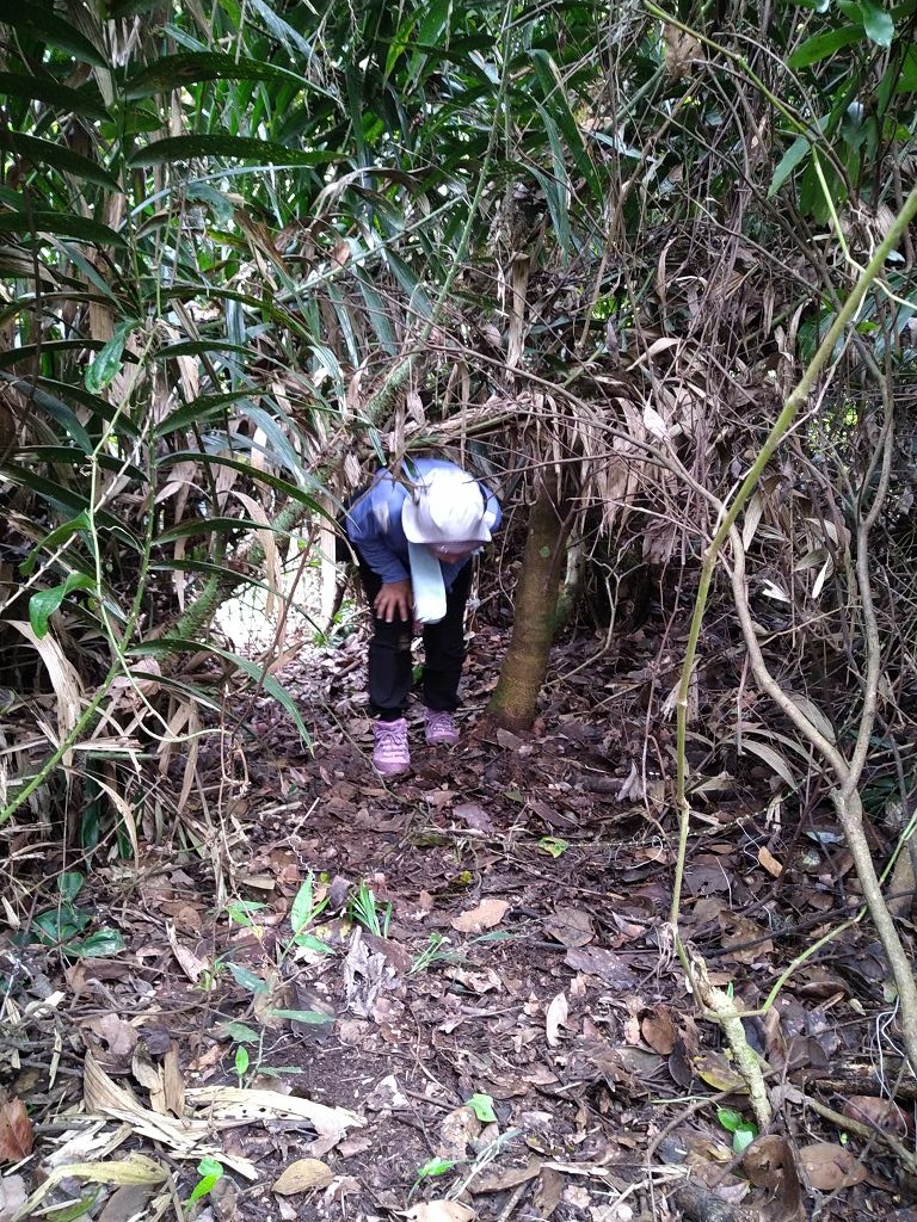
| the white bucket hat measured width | 0.25 metres |
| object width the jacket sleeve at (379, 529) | 0.16 metres |
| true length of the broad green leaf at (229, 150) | 0.37 metres |
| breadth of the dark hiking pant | 0.31 metres |
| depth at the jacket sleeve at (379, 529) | 3.15 metres |
